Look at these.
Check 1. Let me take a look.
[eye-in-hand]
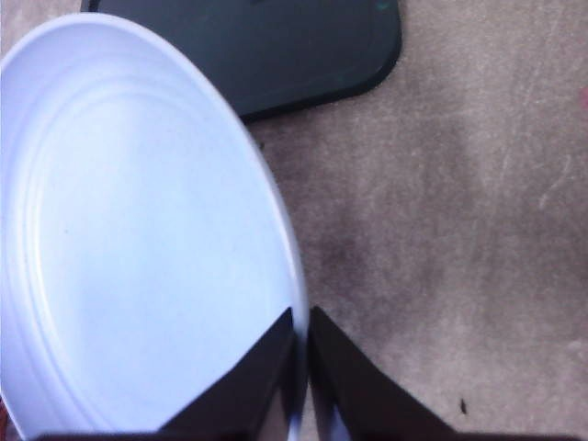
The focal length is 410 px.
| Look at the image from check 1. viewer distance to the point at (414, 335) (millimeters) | 182 |
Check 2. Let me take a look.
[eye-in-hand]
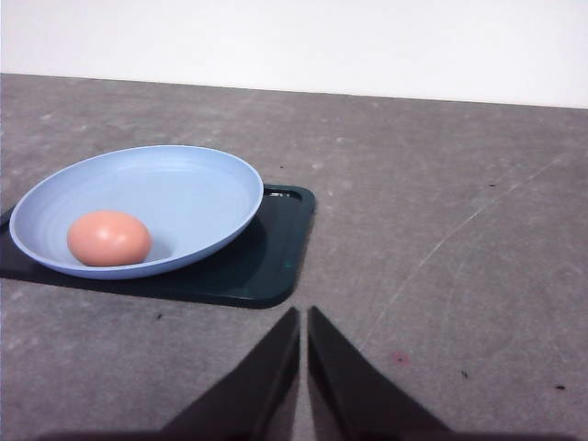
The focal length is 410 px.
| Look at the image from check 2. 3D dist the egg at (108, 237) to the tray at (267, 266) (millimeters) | 113 |
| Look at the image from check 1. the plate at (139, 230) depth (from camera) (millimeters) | 174 |
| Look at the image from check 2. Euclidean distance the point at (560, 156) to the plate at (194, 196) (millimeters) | 435 |
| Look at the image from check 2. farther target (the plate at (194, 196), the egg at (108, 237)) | plate |
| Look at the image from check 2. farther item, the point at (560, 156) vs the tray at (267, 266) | point at (560, 156) |
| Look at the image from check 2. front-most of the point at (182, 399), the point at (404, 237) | point at (182, 399) |
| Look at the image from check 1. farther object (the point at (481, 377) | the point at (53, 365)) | point at (53, 365) |
